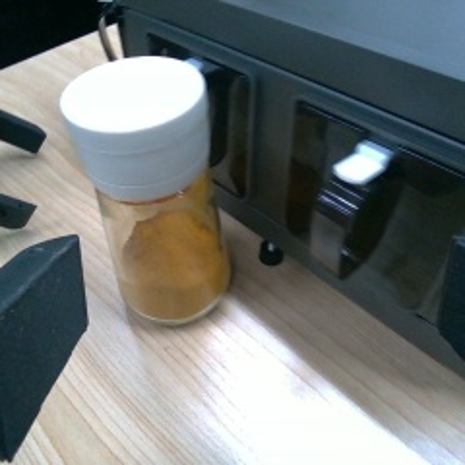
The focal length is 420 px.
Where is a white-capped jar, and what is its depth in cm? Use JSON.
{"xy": [134, 103], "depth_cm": 16.8}
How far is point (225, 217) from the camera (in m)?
0.295
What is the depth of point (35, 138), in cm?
34.8
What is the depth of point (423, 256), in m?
0.178
